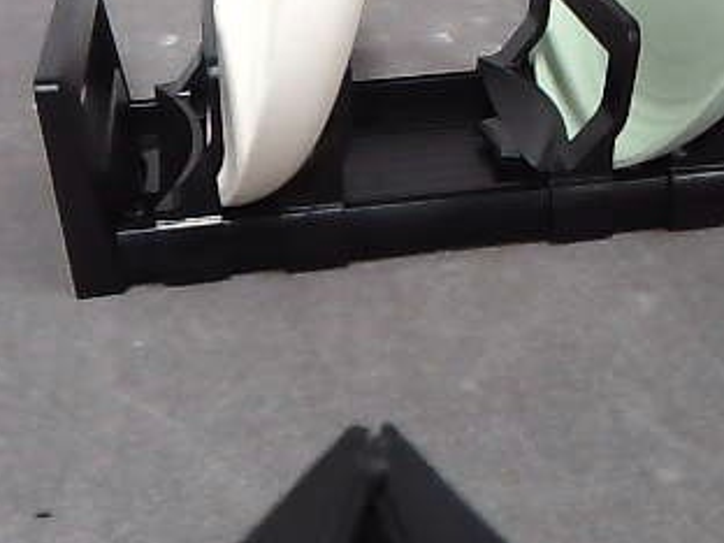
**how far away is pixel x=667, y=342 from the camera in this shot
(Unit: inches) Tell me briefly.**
From the viewpoint of this photo, pixel x=667, y=342 is 13.0 in away.

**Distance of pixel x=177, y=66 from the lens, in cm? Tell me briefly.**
The distance from the camera to pixel x=177, y=66 is 52.9 cm.

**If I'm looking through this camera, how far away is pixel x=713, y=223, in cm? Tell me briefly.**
Along the camera's viewing axis, pixel x=713, y=223 is 38.5 cm out.

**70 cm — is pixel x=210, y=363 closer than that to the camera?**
Yes

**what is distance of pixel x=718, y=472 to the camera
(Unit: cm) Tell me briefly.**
From the viewpoint of this photo, pixel x=718, y=472 is 28.5 cm away.

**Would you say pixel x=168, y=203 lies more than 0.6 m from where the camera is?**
No

